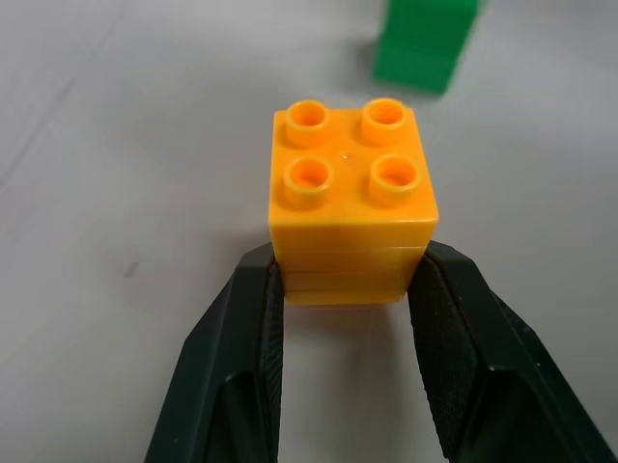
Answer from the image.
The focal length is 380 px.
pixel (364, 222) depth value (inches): 2.9
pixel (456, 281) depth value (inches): 2.9
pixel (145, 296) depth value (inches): 4.3
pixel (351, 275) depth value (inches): 3.5
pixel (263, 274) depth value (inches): 3.1
